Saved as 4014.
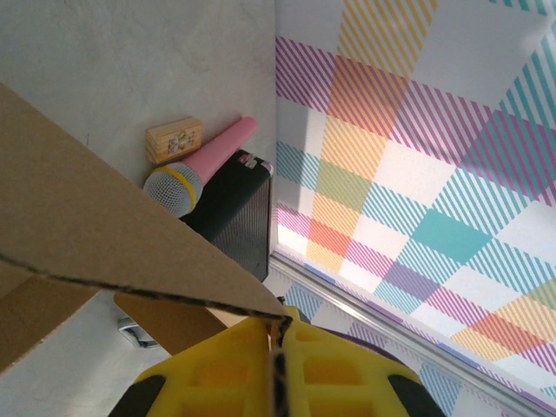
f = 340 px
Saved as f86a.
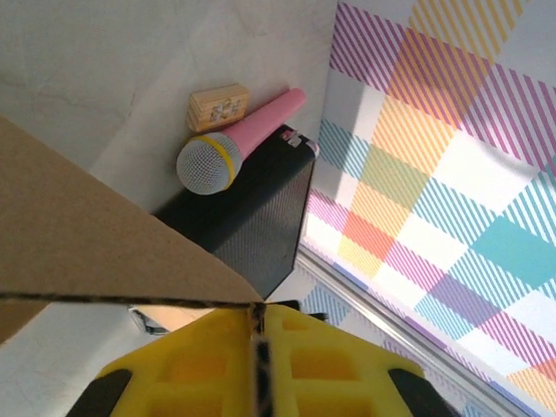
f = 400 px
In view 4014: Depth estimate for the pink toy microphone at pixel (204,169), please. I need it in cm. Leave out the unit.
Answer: 34.4
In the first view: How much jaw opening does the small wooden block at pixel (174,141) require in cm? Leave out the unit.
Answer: 3.2
